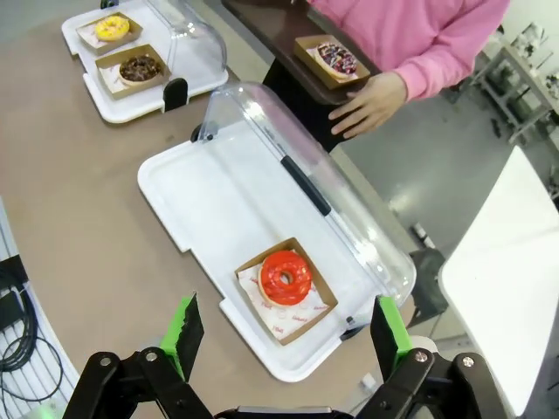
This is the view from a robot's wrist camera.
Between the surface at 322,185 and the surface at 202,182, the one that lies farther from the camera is the surface at 202,182.
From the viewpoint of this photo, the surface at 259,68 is 2.134 metres away.
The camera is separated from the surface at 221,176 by 0.586 metres.
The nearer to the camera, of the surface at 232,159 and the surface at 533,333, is the surface at 232,159.
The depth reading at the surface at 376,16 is 0.607 metres.
